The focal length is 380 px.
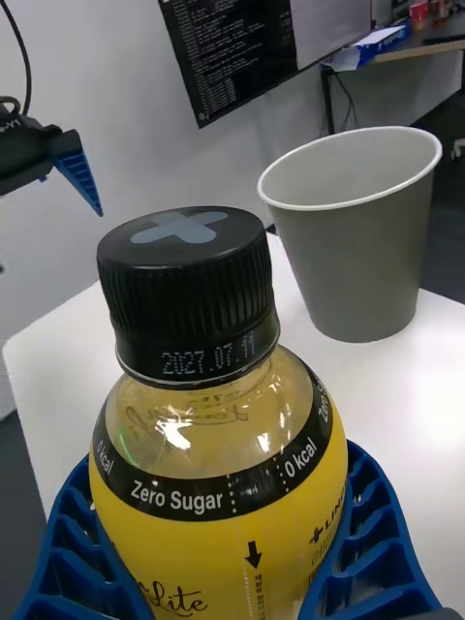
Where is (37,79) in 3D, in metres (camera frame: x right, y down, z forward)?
(-0.712, -0.869, 1.400)

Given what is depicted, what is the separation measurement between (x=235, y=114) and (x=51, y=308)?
1.314 metres

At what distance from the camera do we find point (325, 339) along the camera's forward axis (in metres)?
0.561

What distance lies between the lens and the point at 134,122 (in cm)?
165.7

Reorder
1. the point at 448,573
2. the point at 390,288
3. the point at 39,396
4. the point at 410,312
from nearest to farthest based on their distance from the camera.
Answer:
the point at 448,573 < the point at 390,288 < the point at 410,312 < the point at 39,396

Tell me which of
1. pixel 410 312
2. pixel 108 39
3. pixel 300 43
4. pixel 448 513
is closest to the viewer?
pixel 448 513

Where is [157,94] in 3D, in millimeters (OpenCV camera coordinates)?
(-314, -967, 1669)

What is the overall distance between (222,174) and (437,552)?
194.2 cm

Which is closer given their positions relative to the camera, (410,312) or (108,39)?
(410,312)

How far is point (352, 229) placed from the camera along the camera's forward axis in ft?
1.294

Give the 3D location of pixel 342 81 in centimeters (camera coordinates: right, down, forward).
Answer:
(67.1, -136.5, 222.2)

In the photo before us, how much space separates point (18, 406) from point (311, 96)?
222.3cm

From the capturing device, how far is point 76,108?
4.938 ft

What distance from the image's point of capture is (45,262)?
163.9cm

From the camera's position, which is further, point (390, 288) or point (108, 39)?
point (108, 39)

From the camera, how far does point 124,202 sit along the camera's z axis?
5.756ft

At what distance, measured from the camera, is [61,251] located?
5.457 feet

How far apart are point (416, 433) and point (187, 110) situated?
1.781 m

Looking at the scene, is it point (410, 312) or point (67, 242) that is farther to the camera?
point (67, 242)

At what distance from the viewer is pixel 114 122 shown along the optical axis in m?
1.610

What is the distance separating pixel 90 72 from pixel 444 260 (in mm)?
1685

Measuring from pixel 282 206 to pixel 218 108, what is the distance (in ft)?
4.209

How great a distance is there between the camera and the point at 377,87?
2415mm
